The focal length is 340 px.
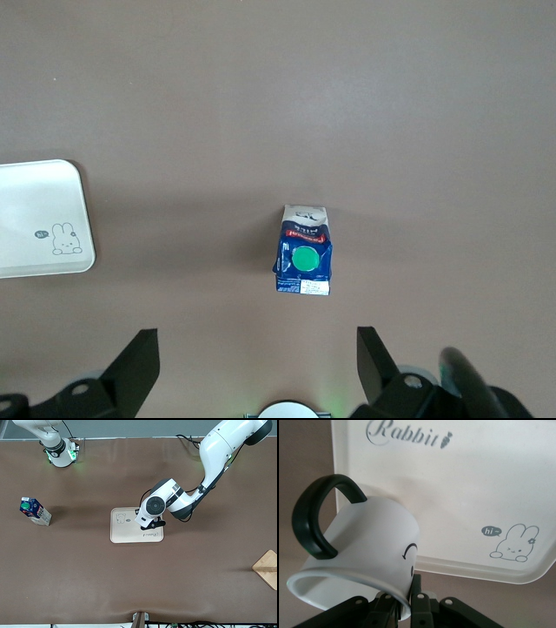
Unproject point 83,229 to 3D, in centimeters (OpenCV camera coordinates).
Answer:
(-37.9, 3.7, 64.5)

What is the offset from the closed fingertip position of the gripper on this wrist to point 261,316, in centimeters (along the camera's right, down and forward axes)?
(-2.6, 15.3, 51.2)

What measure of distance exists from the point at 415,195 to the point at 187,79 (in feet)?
1.510

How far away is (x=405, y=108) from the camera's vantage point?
1.931 ft

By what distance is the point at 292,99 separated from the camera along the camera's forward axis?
1.941ft

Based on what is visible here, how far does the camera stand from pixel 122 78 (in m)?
0.593

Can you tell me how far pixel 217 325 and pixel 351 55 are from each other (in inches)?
22.38

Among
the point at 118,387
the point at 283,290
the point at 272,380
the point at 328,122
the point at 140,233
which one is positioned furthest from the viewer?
the point at 272,380

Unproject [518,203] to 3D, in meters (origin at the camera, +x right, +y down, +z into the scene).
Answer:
(0.440, -0.011, 0.615)

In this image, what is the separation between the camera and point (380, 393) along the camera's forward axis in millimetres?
110

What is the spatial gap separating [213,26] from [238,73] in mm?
87

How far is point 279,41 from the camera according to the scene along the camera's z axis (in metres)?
0.573

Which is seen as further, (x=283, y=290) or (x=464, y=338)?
(x=464, y=338)

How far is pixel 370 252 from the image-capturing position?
64.2 cm

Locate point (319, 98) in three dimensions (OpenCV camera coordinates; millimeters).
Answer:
(69, -196, 590)

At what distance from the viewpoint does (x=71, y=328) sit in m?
0.696

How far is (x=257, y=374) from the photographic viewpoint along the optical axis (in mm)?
703

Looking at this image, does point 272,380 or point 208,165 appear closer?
point 208,165

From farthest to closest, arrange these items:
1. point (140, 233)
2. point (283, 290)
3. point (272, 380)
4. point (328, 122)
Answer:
1. point (272, 380)
2. point (140, 233)
3. point (328, 122)
4. point (283, 290)

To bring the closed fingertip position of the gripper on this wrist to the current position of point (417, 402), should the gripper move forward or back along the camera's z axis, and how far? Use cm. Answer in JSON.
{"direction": "back", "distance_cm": 6.9}

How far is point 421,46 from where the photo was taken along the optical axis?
56.7 centimetres

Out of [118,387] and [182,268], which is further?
[182,268]

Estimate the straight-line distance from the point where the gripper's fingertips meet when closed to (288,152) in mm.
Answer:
477

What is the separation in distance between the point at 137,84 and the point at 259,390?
0.651 meters

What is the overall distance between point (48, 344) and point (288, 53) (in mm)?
760

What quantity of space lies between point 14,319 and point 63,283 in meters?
0.140

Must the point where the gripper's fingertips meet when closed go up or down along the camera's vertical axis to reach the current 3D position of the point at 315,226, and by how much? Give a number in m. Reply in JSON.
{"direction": "up", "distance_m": 0.036}
